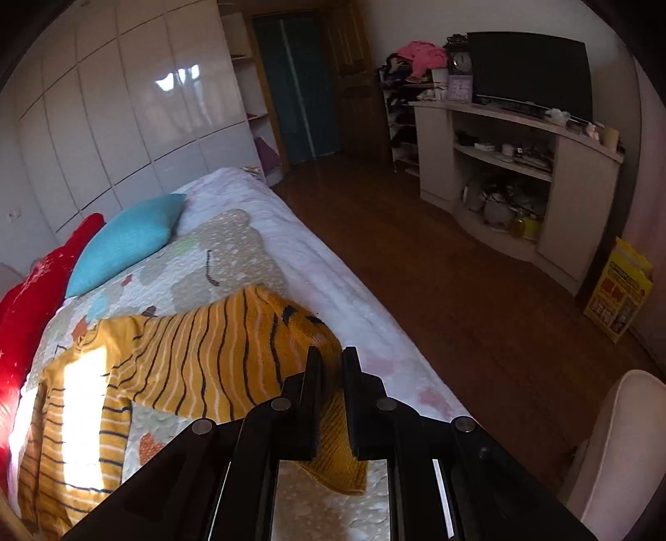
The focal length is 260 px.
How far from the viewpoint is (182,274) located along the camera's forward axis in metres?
0.444

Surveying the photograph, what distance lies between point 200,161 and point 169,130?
0.400 m

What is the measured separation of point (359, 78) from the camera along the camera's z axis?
1827mm

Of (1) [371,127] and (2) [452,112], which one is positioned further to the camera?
(1) [371,127]

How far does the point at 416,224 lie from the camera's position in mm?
1448

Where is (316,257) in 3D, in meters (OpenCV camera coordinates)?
(-0.019, -0.050, 0.430)

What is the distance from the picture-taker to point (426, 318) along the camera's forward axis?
0.948 meters

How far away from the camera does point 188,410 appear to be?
0.778 feet

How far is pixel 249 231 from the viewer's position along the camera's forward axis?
1.613 ft

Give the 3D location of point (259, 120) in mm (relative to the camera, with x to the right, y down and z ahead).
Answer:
(-713, -1725, 2170)

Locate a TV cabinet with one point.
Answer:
(520, 175)

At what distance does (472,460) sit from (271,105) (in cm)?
296.0

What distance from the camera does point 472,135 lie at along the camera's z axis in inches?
41.64

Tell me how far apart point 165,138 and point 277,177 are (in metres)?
1.285

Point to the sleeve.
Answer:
(114, 430)

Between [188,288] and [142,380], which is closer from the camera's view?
[142,380]

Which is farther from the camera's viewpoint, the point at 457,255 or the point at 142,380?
the point at 457,255

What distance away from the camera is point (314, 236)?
1.678ft

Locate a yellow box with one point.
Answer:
(620, 287)

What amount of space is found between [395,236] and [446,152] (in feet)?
1.955
